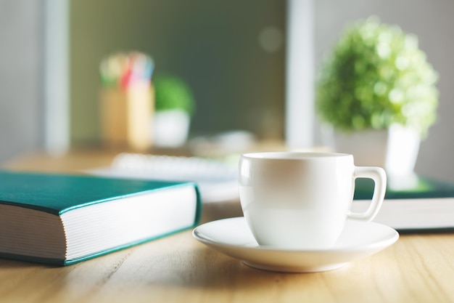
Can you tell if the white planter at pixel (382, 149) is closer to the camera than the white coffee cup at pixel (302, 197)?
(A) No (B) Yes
A
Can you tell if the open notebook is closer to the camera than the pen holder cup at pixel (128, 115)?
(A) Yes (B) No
A
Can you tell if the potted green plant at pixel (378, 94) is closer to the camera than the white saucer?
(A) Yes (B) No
B
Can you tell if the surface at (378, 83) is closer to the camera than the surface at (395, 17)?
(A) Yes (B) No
A
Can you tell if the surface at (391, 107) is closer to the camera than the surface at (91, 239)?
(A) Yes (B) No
B
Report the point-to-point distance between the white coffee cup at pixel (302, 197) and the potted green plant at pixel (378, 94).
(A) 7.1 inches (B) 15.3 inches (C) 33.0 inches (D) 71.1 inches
B
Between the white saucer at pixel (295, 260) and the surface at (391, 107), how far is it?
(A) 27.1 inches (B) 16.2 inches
B
